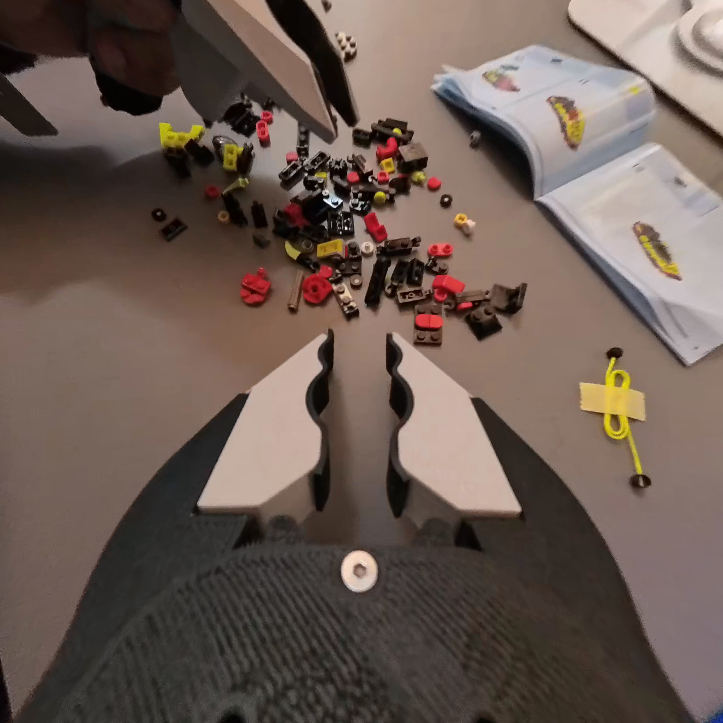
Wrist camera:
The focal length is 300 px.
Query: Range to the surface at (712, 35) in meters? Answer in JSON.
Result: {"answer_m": 0.238}
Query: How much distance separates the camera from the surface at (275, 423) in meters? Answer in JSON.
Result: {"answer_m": 0.083}
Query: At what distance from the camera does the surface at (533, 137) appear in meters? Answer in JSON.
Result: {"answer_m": 0.193}
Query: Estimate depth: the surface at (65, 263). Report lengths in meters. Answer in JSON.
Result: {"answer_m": 0.188}
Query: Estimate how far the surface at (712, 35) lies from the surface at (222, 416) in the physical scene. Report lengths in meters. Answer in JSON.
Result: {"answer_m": 0.443}
